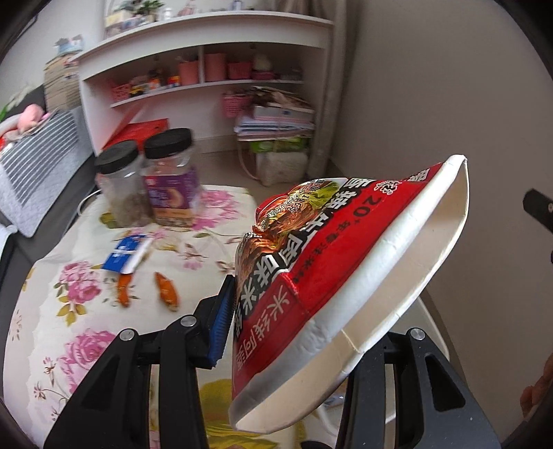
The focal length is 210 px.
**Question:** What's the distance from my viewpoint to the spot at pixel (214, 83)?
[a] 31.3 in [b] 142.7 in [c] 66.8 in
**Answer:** a

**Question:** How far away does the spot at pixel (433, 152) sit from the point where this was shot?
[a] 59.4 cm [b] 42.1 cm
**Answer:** b

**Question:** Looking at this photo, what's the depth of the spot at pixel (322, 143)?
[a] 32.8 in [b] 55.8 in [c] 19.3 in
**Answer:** a

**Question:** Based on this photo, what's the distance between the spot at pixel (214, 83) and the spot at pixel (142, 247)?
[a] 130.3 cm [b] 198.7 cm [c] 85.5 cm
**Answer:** c

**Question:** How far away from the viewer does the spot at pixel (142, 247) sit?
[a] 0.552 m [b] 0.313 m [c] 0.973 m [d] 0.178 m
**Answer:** b

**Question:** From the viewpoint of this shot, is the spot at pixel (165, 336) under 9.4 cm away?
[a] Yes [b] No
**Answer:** a

